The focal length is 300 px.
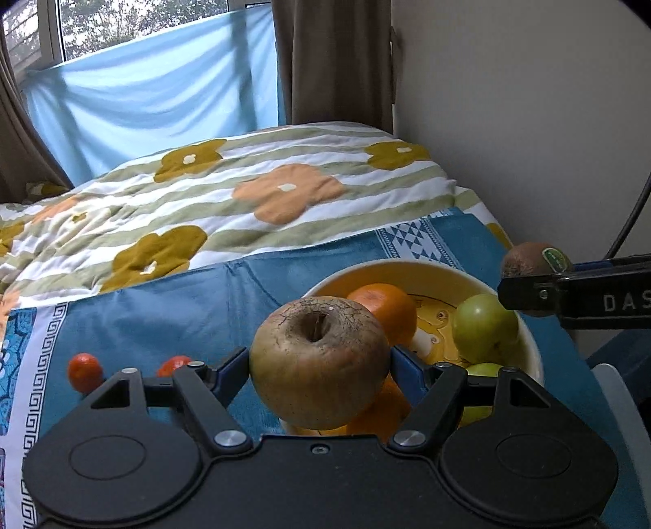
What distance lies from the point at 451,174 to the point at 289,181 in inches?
25.04

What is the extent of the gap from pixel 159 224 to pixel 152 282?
48.9cm

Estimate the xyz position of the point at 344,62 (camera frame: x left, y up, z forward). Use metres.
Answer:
(-0.109, 0.982, 1.089)

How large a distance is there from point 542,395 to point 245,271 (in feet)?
0.924

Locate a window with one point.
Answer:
(134, 24)

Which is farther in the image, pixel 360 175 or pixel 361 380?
pixel 360 175

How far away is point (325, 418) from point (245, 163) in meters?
0.933

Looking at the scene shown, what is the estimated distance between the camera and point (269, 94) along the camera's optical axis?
1269 millimetres

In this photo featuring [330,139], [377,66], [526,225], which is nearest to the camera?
[526,225]

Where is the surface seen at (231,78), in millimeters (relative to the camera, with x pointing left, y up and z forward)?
(418, 965, 1153)

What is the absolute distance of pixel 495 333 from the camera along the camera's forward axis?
0.189m

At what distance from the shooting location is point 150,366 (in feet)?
0.759

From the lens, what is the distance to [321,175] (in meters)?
0.828

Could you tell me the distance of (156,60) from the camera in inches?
37.65

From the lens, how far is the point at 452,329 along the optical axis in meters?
0.218

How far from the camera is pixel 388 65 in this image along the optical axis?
1.063 meters

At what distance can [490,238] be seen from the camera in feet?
1.062
